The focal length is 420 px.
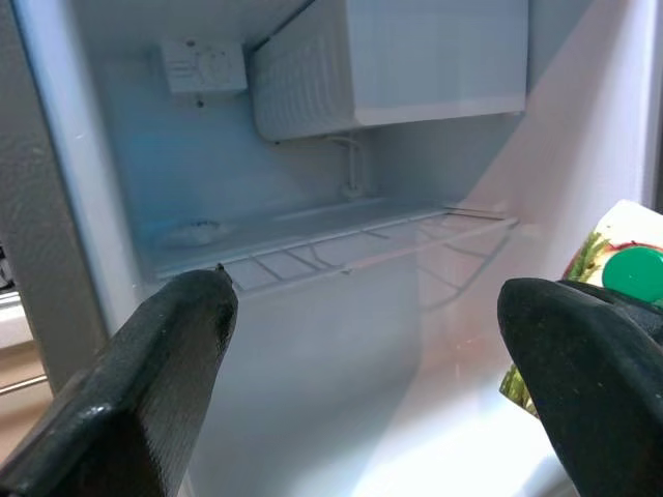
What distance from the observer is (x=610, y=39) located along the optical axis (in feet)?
1.02

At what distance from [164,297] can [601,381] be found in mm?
75

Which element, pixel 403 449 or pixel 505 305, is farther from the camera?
pixel 403 449

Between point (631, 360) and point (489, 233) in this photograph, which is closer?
point (631, 360)

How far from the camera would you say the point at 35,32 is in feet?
0.46

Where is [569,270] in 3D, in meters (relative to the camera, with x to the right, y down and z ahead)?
(0.131, 0.012, 0.234)

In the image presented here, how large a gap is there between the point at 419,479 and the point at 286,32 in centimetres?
40.1

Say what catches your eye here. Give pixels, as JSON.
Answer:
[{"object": "white wire shelf", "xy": [343, 243]}]

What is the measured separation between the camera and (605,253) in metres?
0.21

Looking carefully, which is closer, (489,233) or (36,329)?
(36,329)

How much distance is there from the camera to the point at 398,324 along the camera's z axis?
0.49m

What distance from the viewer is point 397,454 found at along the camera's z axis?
38.5cm

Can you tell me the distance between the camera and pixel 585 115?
33.9 cm

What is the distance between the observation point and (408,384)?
47.5 centimetres

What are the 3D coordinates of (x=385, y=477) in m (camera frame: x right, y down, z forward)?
(0.043, 0.198, 0.362)

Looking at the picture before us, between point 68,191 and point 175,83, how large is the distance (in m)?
0.31

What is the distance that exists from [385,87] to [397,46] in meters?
0.03

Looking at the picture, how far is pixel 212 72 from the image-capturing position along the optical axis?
427 millimetres
